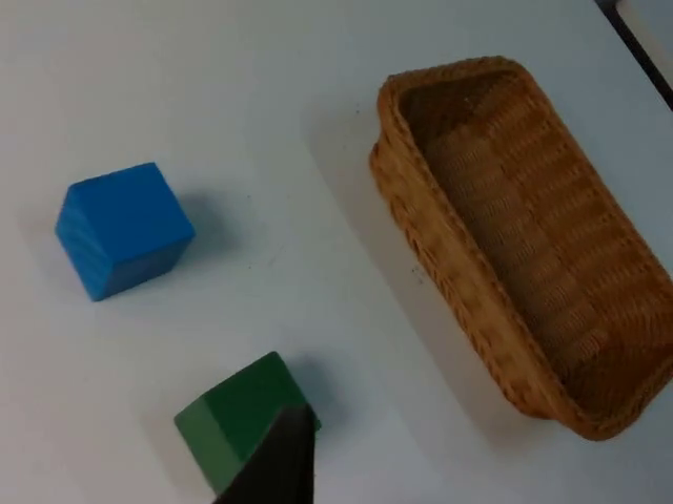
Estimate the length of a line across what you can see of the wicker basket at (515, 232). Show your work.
Physical size ≈ 29.8 cm
Edge pixels: (410, 71), (639, 415)
Size in pixels = √((639 − 410)² + (415 − 71)²) = 413 px
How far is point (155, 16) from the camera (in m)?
0.488
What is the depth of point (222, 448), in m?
0.318
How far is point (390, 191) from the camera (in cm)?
49.5
